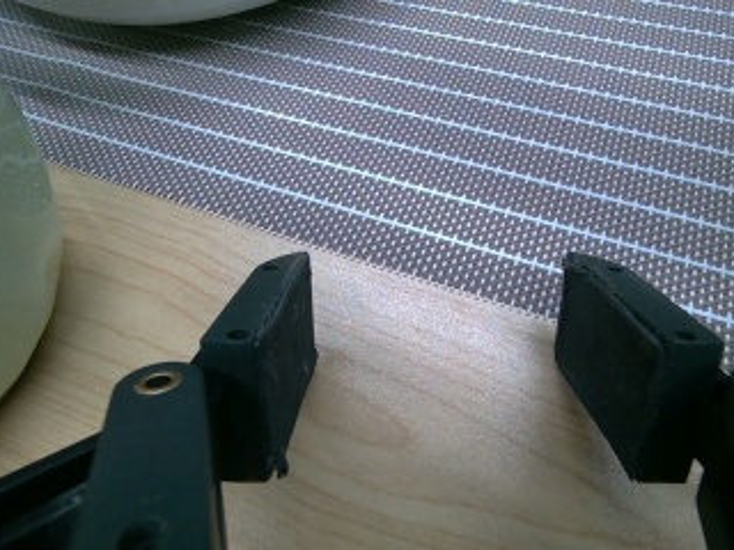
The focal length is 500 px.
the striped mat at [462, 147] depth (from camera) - 5.4 inches
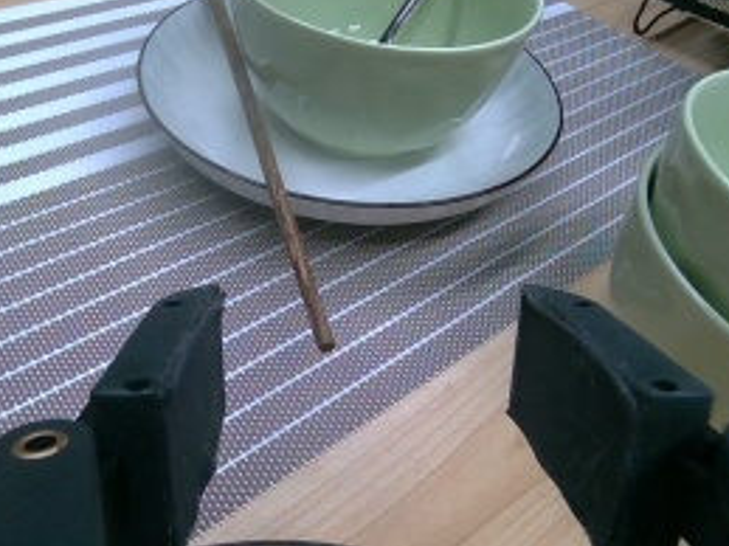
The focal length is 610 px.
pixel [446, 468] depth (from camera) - 7.8 inches
